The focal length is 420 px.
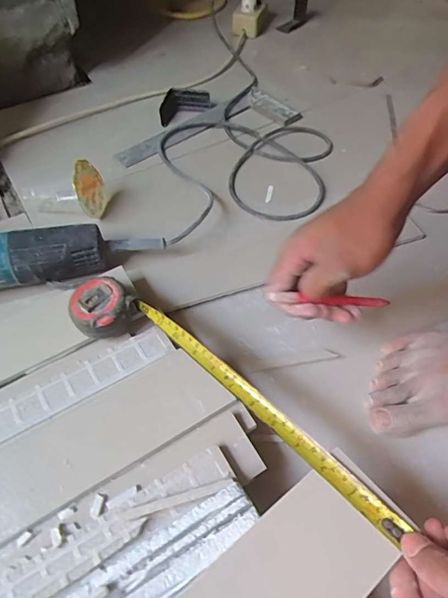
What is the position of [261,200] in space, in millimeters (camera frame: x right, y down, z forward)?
(54, -141, 615)

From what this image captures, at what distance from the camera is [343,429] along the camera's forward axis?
40.5cm

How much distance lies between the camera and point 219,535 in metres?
0.29

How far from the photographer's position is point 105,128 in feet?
2.50

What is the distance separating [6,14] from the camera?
26.52 inches

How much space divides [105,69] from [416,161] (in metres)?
0.74

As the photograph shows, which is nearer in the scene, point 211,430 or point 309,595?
point 309,595

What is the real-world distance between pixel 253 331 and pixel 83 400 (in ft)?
0.64

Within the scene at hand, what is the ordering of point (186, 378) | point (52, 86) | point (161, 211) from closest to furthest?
point (186, 378)
point (161, 211)
point (52, 86)

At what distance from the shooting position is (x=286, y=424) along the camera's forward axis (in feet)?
1.09

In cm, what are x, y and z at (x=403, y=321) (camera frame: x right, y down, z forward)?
(20.9, 2.7, 48.3)

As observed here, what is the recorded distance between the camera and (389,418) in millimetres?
390

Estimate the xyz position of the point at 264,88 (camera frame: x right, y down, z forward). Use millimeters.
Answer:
(74, -377, 779)

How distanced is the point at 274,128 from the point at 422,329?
0.42 m

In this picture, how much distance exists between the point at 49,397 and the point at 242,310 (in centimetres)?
22.5

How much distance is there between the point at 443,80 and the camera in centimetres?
32.2

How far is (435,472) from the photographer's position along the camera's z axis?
1.241 ft

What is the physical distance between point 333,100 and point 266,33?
0.916 feet

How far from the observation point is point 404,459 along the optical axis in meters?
0.39

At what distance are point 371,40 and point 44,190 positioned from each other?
2.383ft

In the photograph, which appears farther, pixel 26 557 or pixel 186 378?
pixel 186 378

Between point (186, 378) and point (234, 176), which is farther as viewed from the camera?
point (234, 176)

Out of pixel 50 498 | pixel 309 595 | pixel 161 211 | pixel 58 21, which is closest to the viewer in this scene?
pixel 309 595
